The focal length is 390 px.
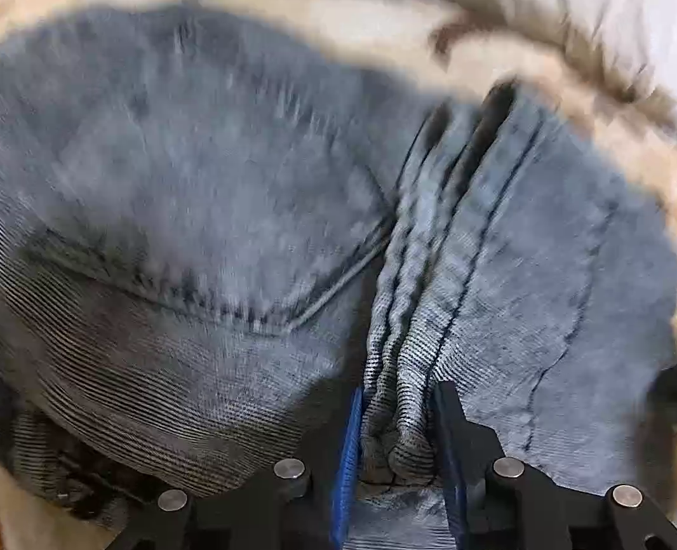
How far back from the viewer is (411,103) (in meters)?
0.183

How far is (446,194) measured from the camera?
5.99 inches

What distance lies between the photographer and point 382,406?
4.40 inches

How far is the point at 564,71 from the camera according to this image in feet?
1.084

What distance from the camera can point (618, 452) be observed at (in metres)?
0.141

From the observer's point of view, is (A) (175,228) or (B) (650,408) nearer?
(A) (175,228)

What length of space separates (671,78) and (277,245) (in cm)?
49.7

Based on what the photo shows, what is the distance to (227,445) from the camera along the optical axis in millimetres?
103

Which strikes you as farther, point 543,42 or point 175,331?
point 543,42

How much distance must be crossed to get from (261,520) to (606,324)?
0.591 ft

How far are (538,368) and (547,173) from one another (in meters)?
0.091

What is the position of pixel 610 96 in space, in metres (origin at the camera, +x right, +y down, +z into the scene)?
(0.315, -0.222, 0.348)

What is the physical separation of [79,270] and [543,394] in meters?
0.185

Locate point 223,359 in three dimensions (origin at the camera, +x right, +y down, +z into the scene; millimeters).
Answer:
(-36, 26, 115)

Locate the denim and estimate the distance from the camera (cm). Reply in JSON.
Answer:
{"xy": [398, 432], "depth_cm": 10.6}

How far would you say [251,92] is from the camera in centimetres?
16.9

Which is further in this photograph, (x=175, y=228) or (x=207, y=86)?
(x=207, y=86)

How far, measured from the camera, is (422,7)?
0.990 ft
